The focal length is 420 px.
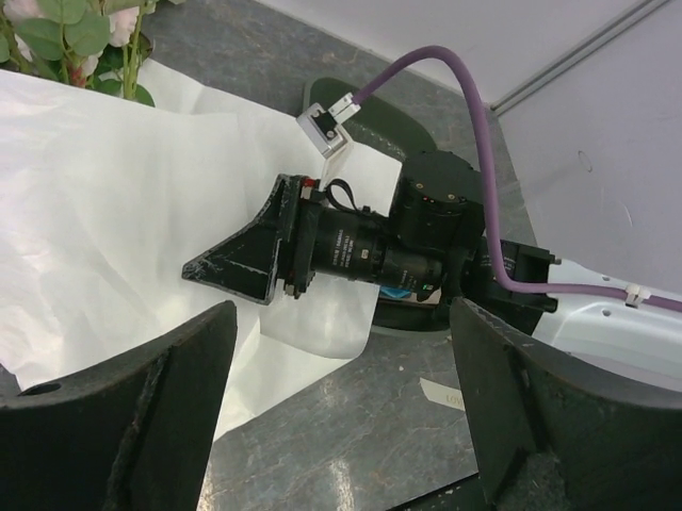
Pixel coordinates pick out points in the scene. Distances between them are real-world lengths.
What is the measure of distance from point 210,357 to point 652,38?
1.004 meters

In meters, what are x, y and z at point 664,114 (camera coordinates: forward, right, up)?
(0.761, 0.586, 0.264)

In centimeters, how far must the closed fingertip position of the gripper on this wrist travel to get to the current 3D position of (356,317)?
25.0

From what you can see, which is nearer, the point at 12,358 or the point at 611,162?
the point at 12,358

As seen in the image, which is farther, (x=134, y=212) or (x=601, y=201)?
(x=601, y=201)

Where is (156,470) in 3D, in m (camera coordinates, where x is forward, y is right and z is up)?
(0.086, -0.040, -0.044)

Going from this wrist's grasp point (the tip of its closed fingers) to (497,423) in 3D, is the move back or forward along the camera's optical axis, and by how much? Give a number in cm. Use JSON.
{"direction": "back", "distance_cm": 4.6}

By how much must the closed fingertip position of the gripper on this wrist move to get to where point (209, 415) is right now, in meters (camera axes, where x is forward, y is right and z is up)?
(-0.030, -0.038, -0.027)

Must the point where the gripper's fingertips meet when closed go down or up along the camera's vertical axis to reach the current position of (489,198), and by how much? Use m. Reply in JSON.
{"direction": "up", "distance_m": 0.057}

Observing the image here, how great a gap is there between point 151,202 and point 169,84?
7.22 inches

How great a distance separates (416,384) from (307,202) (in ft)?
1.117

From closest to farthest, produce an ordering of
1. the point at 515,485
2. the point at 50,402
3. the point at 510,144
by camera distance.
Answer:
the point at 50,402
the point at 515,485
the point at 510,144

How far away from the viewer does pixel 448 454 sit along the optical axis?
0.543 meters

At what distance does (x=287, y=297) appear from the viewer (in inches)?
15.35

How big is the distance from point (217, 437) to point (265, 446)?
0.181ft

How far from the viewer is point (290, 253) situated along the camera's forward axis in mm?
319

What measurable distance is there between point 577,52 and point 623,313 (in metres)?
0.799

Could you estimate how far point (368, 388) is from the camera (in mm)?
503

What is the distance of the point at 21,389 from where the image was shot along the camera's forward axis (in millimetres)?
299

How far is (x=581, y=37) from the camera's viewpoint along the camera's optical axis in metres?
0.846

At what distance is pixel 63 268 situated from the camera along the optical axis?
310 mm

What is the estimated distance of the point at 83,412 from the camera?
6.2cm

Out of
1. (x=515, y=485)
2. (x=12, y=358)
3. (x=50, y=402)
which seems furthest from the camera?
(x=12, y=358)

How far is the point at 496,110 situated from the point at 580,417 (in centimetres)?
107.5

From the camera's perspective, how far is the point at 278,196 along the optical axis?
0.306 m

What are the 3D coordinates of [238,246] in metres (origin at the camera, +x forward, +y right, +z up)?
(0.320, -0.083, 0.008)

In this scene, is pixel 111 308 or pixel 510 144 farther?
pixel 510 144
